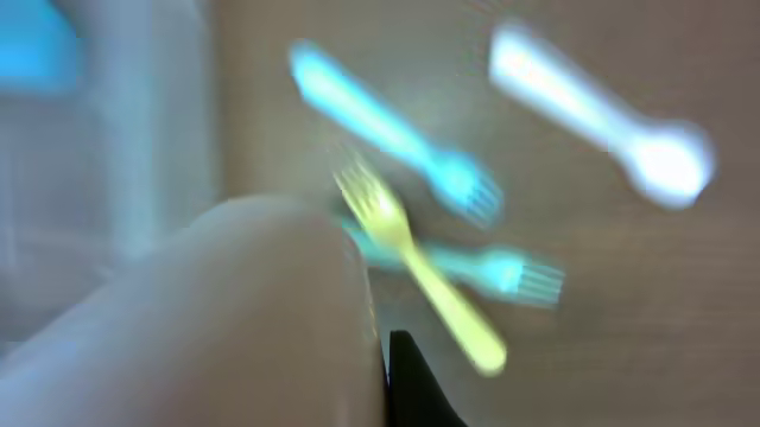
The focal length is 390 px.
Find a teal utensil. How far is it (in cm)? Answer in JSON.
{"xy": [511, 278], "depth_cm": 25.0}
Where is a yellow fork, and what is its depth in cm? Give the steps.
Position in the image: (375, 206)
Edge pixels: (345, 166), (498, 371)
Apparent size = √((498 − 345)² + (371 − 166)²) = 256 px
True size ≈ 16.9 cm
Depth = focal length × true size ÷ apparent size = 390 × 16.9 ÷ 256 = 25.7 cm
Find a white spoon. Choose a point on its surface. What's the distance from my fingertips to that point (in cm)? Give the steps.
Where the fingertips would meet: at (375, 353), depth ≈ 9.5 cm
White spoon: at (663, 153), depth ≈ 23.8 cm
Forward = object depth − fingertip depth = 23.8 − 9.5 = 14.3 cm
Right of the fingertips ≈ 17.9 cm
Down from the fingertips ≈ -7.1 cm
Total distance = √(forward² + right² + down²) = √(14.3² + 17.9² + (-7.1)²) = 24.0 cm
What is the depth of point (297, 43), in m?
0.255
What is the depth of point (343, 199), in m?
0.259
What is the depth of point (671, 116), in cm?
24.4
